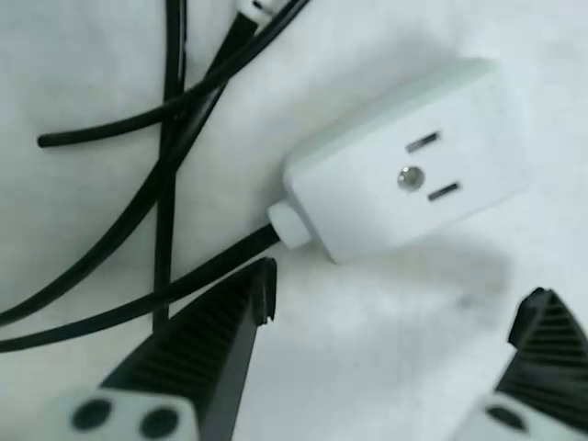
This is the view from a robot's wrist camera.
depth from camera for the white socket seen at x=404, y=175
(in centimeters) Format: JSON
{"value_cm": 9.2}
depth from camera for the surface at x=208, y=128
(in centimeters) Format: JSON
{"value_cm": 11.2}
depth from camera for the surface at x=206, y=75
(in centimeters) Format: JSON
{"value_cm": 10.3}
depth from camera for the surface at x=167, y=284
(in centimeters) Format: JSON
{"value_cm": 12.7}
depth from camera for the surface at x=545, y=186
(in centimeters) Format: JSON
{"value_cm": 11.5}
